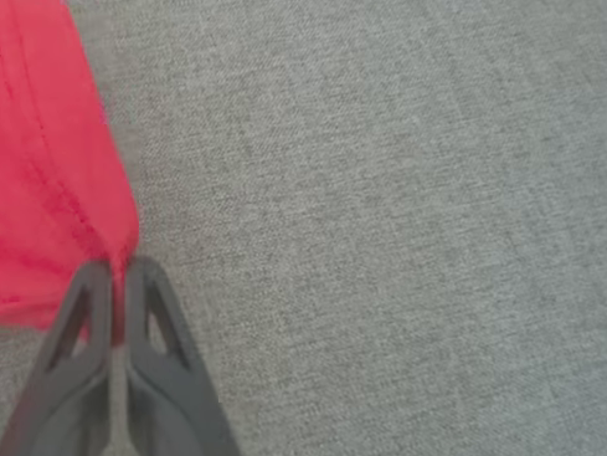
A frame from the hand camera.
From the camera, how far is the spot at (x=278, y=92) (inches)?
About 6.7 inches

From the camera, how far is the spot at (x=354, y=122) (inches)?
About 6.7 inches

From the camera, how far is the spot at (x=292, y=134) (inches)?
About 6.5 inches

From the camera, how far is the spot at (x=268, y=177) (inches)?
About 6.3 inches

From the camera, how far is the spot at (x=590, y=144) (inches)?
About 7.3 inches

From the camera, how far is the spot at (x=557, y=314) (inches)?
About 6.5 inches

